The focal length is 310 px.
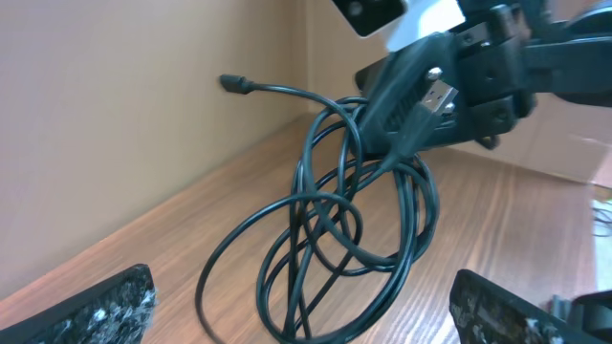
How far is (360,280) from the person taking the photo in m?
0.53

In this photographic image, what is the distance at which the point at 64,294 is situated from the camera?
524 millimetres

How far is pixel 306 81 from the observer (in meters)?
1.05

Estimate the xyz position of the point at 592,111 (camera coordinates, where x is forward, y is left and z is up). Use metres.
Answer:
(0.656, -0.611, 0.132)

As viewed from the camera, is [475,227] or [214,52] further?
[214,52]

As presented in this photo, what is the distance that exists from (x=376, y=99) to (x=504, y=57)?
0.256 feet

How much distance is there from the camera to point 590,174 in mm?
711

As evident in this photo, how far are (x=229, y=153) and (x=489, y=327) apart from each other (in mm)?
836

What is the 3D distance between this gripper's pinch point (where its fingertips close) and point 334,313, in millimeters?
427

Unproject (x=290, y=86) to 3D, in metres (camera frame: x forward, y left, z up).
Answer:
(0.991, 0.052, 0.276)

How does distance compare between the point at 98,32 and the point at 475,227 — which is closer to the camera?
the point at 98,32

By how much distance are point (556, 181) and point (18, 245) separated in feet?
3.67

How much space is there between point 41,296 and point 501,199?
2.994 ft

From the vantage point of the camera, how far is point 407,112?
173 mm

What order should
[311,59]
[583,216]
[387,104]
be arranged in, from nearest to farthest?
[387,104] → [583,216] → [311,59]

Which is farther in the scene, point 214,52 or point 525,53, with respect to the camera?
point 214,52

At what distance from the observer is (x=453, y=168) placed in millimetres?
787

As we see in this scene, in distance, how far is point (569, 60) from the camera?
0.617 ft

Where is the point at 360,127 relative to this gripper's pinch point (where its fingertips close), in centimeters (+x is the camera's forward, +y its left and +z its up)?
(6.3, -2.9, 5.7)

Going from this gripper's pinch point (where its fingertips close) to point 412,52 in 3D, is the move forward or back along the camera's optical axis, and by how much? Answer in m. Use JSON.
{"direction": "forward", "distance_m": 0.077}

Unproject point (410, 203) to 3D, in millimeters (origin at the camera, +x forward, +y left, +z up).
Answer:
(171, -58, -17)

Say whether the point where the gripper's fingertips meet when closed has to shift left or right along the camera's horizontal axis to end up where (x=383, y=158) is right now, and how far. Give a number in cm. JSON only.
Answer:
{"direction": "right", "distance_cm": 4.2}

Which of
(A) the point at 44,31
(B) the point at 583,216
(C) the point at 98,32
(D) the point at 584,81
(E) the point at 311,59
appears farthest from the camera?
(E) the point at 311,59

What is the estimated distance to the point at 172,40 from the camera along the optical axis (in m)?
0.64

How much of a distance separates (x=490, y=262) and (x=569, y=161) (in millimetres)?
390

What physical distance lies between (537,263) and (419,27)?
0.55 m

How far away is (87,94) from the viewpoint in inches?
21.43
